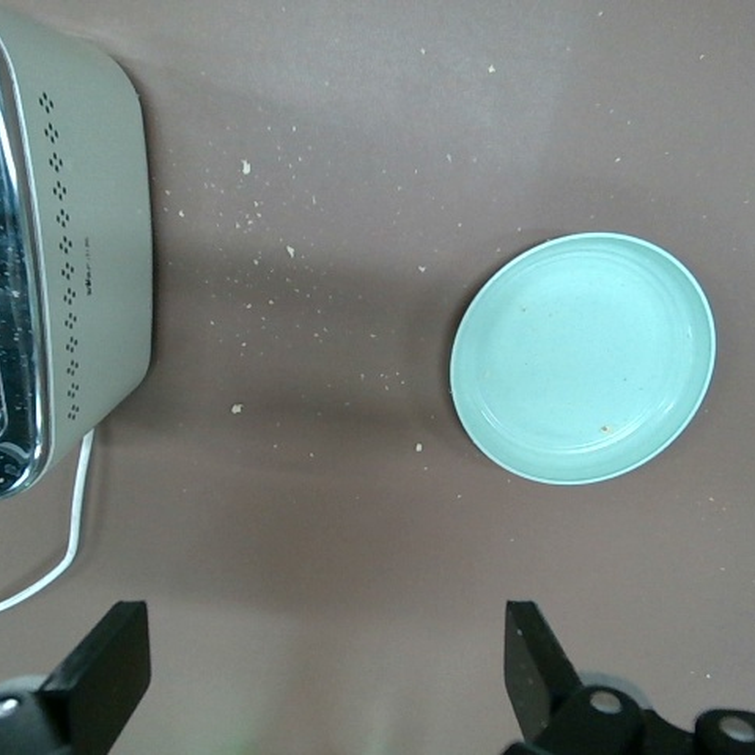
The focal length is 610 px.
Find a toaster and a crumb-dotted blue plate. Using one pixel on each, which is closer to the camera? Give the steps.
Toaster: pixel (7, 224), depth ≈ 26.8 cm
Crumb-dotted blue plate: pixel (584, 349), depth ≈ 47.5 cm
Comparison: 26.8 < 47.5
Answer: toaster
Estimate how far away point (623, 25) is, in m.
0.402
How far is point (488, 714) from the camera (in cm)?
61.0
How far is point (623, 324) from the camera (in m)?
0.467
